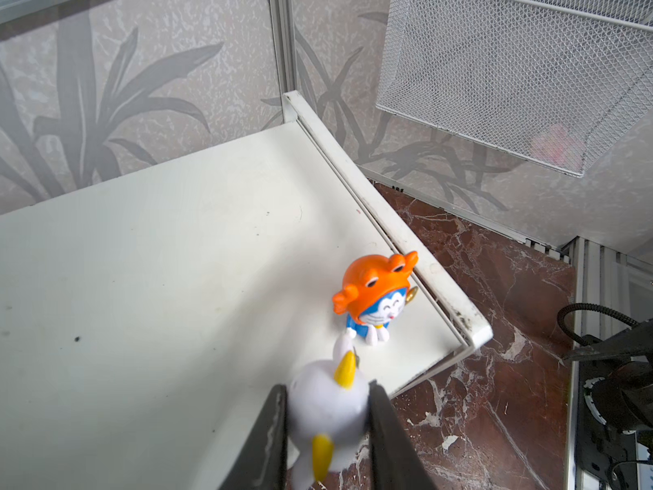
**Question:** Depth estimate for pixel [320, 321], please.
A: 0.144 meters
B: 0.068 meters
**Answer:** A

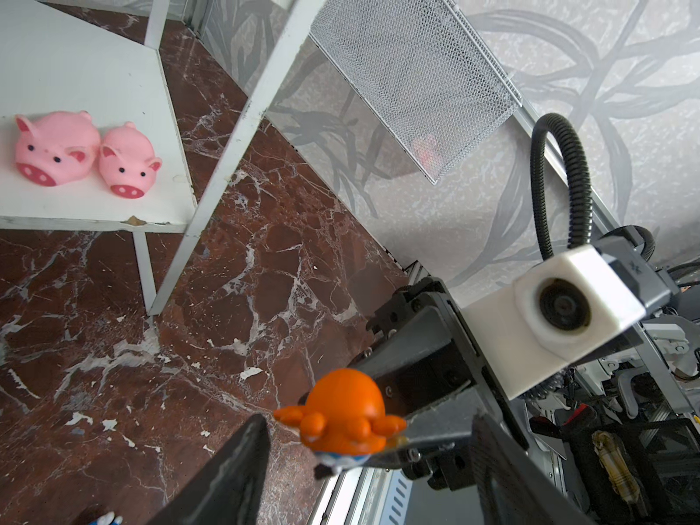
**Question:** Depth estimate for pixel [422, 461], please.
A: 0.326 meters
B: 0.687 meters
C: 0.074 meters
D: 0.155 meters
**Answer:** D

